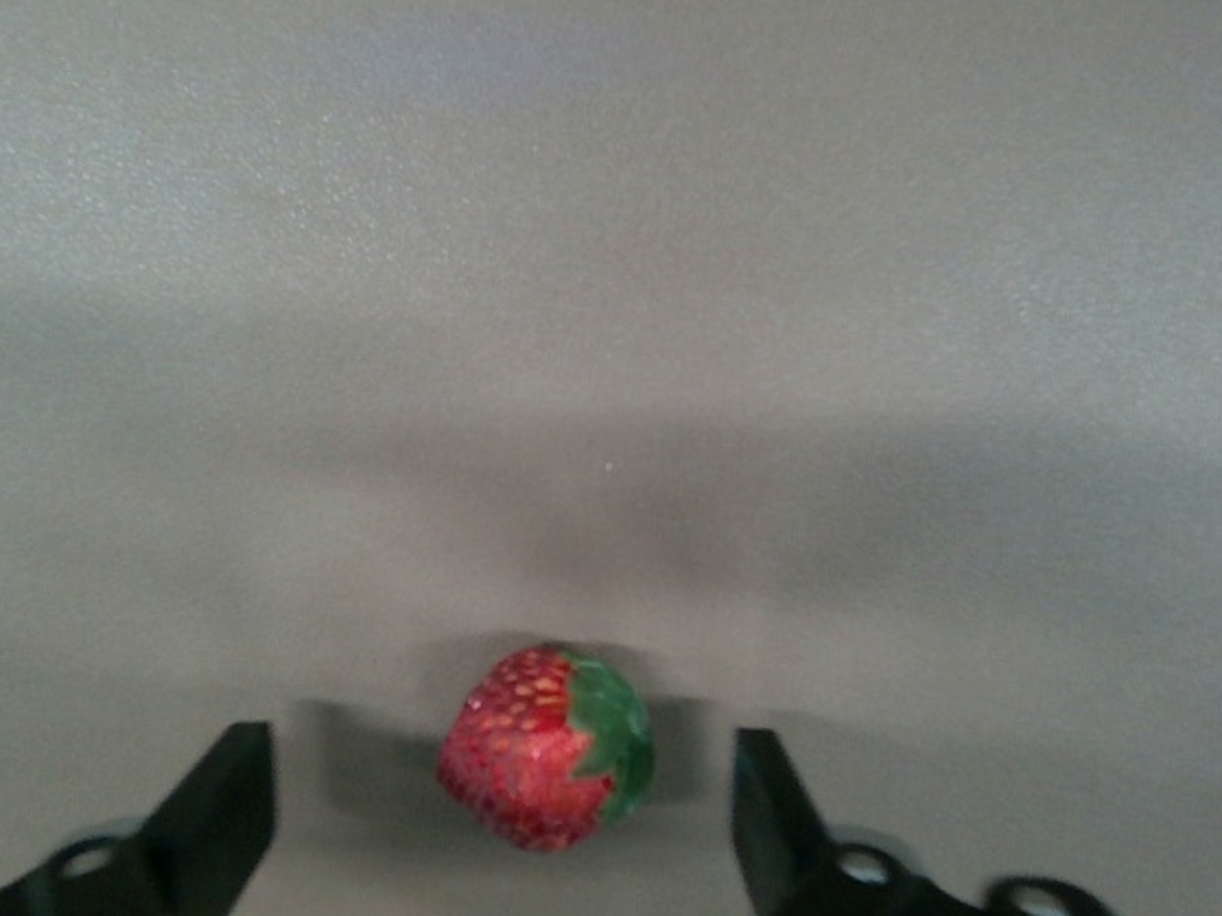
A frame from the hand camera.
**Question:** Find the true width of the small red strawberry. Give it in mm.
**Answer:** 32 millimetres.

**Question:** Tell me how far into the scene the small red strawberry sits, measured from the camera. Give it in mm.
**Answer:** 136 millimetres.

